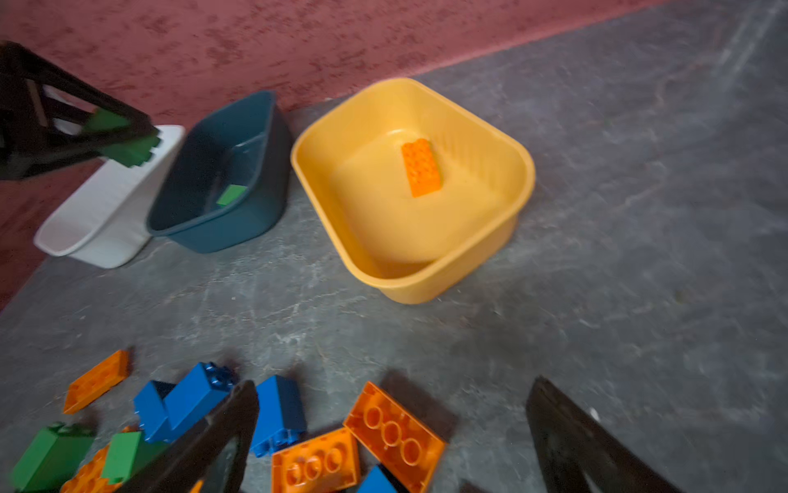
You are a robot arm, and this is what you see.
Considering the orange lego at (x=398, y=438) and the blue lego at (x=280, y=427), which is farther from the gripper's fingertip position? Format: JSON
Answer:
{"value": "blue lego"}
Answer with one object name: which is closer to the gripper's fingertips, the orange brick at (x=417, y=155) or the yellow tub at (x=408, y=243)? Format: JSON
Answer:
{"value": "yellow tub"}
